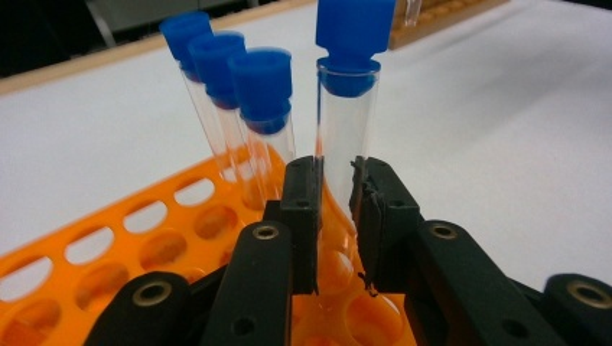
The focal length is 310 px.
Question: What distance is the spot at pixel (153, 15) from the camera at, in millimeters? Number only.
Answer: 1528

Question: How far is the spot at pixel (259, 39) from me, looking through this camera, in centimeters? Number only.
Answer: 37.7

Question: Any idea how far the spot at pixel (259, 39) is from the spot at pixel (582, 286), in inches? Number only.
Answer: 15.1

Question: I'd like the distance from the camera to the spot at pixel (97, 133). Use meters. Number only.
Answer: 0.260

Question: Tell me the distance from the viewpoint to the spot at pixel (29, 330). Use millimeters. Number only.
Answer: 106

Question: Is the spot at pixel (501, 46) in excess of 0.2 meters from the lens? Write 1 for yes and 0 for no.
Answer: 1

